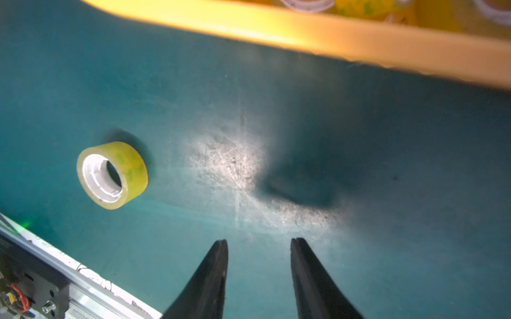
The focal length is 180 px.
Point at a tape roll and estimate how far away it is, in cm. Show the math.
Location: (110, 195)
Edge pixels: (83, 188), (141, 157)
Span in the image = sqrt((141 - 83)^2 + (188 - 157)^2) = 66 px
Real span: about 4.5 cm
Distance = focal length * real span / span in the image = 180 * 4.5 / 66 = 12.3 cm
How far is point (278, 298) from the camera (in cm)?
14.0
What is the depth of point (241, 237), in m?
0.13
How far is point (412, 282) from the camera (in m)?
0.11
